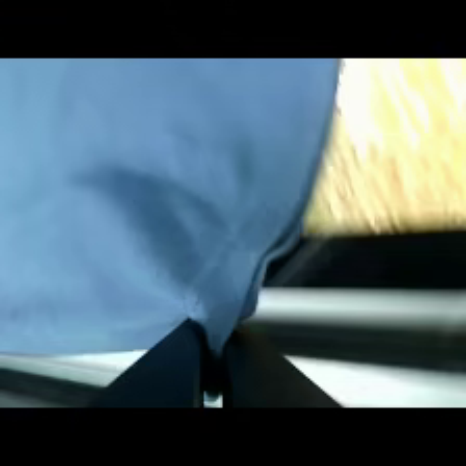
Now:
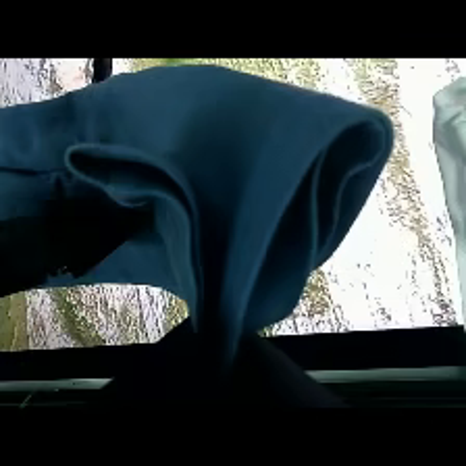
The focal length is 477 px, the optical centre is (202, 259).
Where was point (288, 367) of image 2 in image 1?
on the gripper
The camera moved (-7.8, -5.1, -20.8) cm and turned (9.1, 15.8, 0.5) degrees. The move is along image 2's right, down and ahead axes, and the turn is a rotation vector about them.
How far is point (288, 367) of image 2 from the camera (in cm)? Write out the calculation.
Match in image 1: it moves with the camera, so can't triangulate
Depth ≈ 14.4 cm
